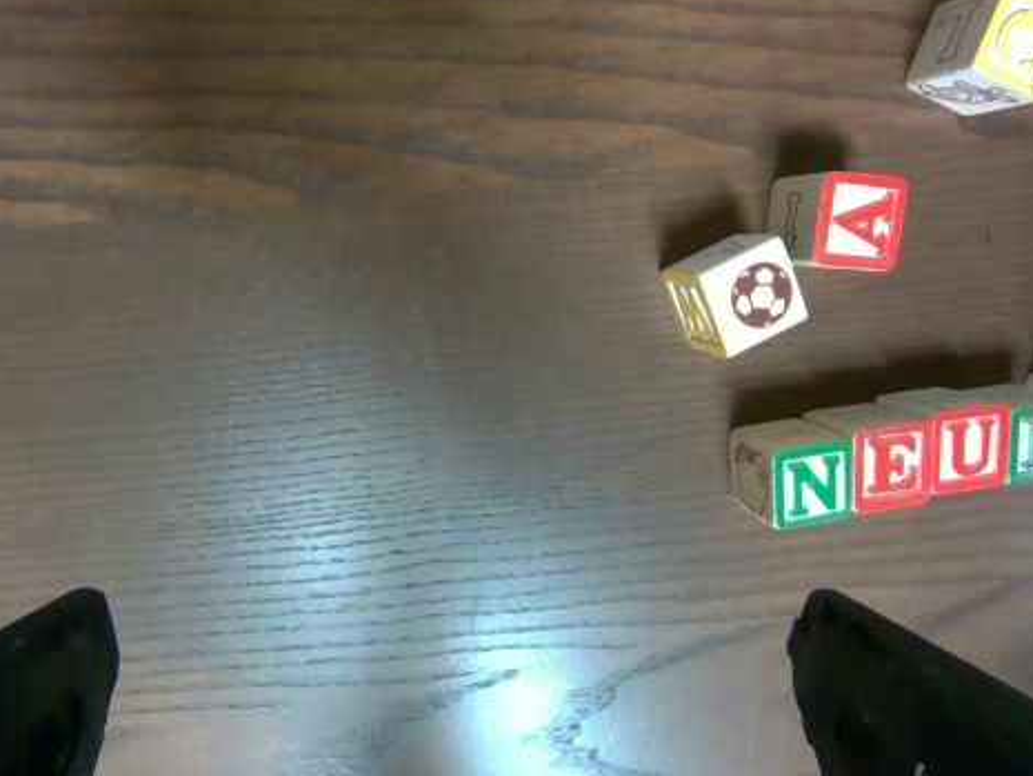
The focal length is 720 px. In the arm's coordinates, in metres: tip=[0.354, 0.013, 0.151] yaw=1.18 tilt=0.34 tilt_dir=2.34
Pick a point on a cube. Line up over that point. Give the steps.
Cube: at (998, 41)
Going straight down, the gripper lands at: (378, 407)
Gap right in the picture ≈ 0.194 m
Gap up in the picture ≈ 0.122 m
Picture right, in the arm's axes = (cos(yaw), sin(yaw)) = (cos(1.18), sin(1.18)) = (0.381, 0.925)
Picture up, in the arm's axes = (-sin(yaw), cos(yaw)) = (-0.925, 0.381)
Move = gap right × picture right + gap up × picture up = 0.194 × (0.381, 0.925) + 0.122 × (-0.925, 0.381) = (-0.039, 0.226) m
New position = tip + move = (0.354, 0.013) + (-0.039, 0.226) = (0.315, 0.239) m
Distance to move = √((-0.039)² + 0.226²) = 0.229 m
Already lined up (within 0.02 m)? 0.229 ≥ 0.02, so no
